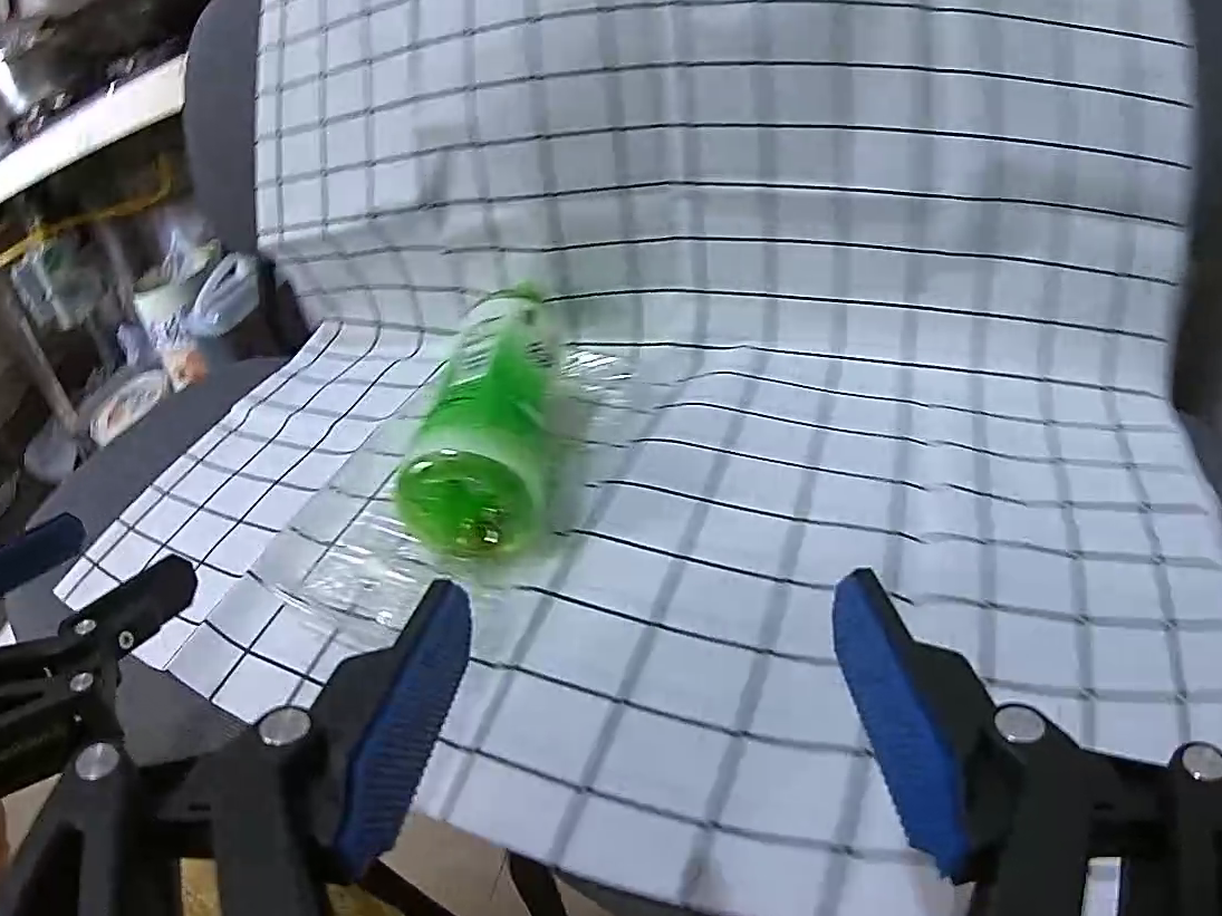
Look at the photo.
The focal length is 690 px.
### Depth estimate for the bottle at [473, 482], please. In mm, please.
Approx. 286 mm

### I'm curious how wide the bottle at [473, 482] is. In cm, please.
Approx. 5.7 cm

